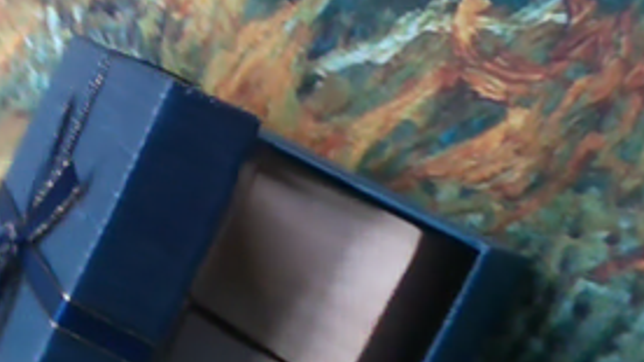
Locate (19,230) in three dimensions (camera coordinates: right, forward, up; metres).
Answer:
(-0.104, 0.355, -0.017)

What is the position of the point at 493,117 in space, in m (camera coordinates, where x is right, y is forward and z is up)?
(0.061, 0.392, 0.023)

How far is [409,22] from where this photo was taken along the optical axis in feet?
1.334

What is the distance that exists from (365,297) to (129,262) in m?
0.078

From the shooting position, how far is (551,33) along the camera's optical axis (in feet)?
1.268

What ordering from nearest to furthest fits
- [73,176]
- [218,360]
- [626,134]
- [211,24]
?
[73,176] → [218,360] → [626,134] → [211,24]

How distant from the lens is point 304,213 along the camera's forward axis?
0.348 metres

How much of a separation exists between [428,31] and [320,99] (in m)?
0.048

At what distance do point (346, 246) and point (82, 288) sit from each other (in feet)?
0.288

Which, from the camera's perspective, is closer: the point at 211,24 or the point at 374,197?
the point at 374,197

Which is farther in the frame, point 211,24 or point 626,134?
point 211,24

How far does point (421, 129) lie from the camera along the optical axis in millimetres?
400

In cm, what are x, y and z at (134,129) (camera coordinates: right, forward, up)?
(-5.5, 30.7, 1.5)

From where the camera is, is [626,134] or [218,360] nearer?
[218,360]

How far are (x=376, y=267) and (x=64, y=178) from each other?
104 millimetres

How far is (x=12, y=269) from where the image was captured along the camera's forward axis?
351 millimetres

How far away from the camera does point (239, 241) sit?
0.354 meters

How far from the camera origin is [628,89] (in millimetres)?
377

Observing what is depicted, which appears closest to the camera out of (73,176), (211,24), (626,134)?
(73,176)

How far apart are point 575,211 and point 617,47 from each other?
58 mm

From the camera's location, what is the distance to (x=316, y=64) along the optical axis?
0.416m

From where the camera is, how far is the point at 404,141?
401 mm

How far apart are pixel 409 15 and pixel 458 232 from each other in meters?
0.115
